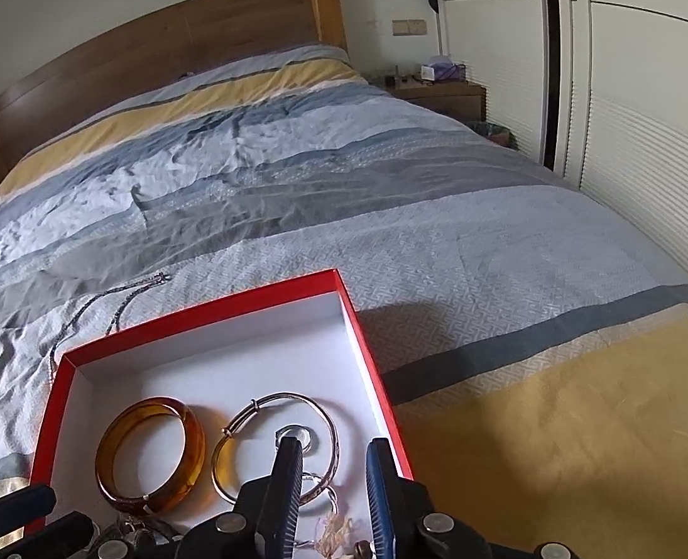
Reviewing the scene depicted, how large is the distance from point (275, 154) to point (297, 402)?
470 mm

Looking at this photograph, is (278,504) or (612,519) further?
(612,519)

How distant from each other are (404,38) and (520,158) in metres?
1.549

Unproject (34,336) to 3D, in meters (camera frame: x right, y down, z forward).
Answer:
(-0.321, 0.043, 0.305)

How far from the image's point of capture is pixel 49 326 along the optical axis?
1.023 feet

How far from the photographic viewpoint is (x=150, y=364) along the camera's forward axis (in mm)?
239

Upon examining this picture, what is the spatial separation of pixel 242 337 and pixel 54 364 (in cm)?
19.0

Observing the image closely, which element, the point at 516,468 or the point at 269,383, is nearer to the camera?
the point at 516,468

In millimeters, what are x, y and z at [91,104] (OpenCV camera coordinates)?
(-1111, -858, 1358)

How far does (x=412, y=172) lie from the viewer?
1.440 feet

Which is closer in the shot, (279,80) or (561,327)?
(561,327)

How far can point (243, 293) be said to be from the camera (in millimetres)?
233

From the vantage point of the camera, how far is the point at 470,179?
15.93 inches

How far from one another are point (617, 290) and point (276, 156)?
0.492 metres

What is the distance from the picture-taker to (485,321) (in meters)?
0.235

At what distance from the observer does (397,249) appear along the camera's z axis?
11.99 inches

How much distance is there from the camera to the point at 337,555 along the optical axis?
13.8 cm

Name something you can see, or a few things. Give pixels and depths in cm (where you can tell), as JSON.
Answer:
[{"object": "plain white wall", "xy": [11, 4]}, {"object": "low wooden nightstand", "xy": [442, 90], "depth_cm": 144.5}, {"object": "switch plate", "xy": [407, 27], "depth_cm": 159.6}, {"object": "curved wooden headboard", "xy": [162, 66], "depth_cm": 138.4}, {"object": "wide bed", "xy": [388, 224], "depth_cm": 33.9}]
